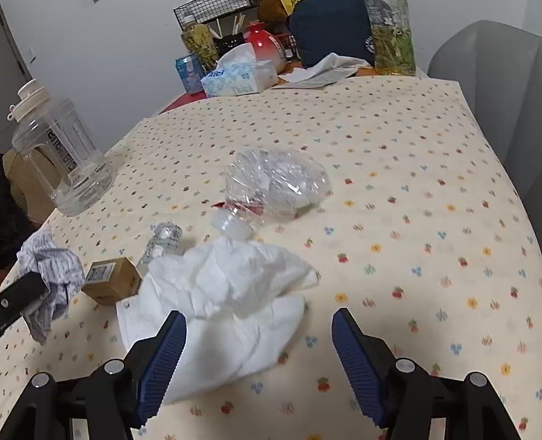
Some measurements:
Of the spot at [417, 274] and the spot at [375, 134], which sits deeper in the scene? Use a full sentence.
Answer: For the spot at [417, 274] versus the spot at [375, 134], the deeper object is the spot at [375, 134].
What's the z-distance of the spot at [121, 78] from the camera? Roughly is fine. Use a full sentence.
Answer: The camera's distance to the spot at [121, 78] comes out to 102 centimetres.
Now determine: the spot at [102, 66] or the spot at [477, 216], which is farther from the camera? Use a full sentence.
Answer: Ranking the spot at [102, 66] and the spot at [477, 216] by depth, the farther comes out as the spot at [102, 66].
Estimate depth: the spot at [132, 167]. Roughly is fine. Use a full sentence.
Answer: The camera's distance to the spot at [132, 167] comes out to 41 centimetres.
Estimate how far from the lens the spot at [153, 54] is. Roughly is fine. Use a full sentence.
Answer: From the lens, the spot at [153, 54] is about 92 centimetres away.
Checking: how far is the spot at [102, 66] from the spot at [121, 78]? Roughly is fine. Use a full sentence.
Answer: From the spot at [102, 66] to the spot at [121, 78] it is 14 centimetres.
